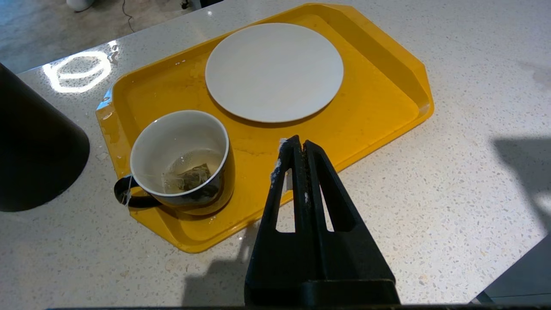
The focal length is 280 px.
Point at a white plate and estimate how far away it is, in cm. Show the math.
Location: (273, 71)
Edges: (204, 72), (344, 72)
Span in the image = 344 - 204 = 140 px
True span ~ 20.4 cm
Distance = focal length * true span / span in the image = 280 * 20.4 / 140 = 40.8 cm
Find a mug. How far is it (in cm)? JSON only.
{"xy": [181, 163], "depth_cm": 31.4}
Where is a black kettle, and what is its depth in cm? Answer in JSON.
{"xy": [34, 146], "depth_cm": 29.8}
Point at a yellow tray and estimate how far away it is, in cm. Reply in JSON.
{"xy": [379, 99], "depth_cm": 40.8}
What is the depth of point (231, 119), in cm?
39.1
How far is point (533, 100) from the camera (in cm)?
40.6
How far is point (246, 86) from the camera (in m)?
0.41
